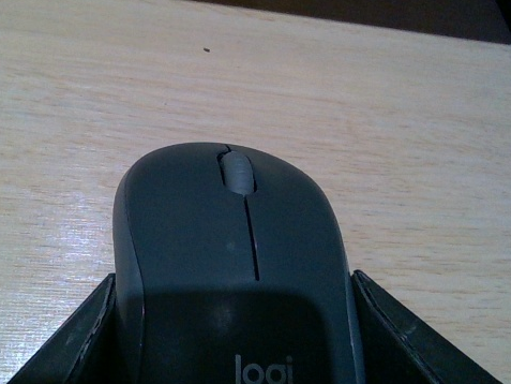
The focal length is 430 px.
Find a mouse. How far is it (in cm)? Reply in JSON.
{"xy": [240, 351], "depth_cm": 7.5}
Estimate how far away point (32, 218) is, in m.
0.118
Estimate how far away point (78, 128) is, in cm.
13.4
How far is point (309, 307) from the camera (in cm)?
8.2
